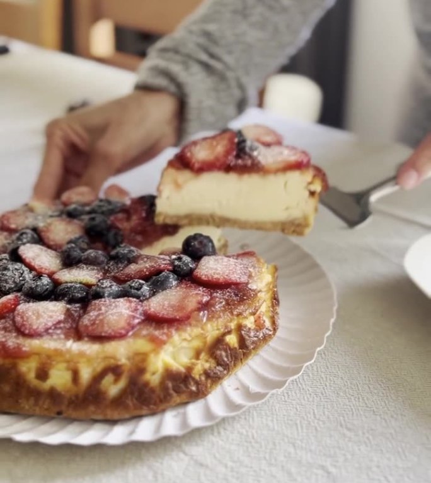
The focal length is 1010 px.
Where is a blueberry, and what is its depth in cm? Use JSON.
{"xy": [106, 290], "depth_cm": 43.9}
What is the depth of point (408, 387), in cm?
45.1
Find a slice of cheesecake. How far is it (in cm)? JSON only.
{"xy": [241, 183], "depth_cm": 54.8}
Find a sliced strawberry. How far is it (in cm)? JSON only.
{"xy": [176, 303], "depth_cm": 43.8}
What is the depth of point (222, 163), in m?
0.540
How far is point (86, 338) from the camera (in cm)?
42.4
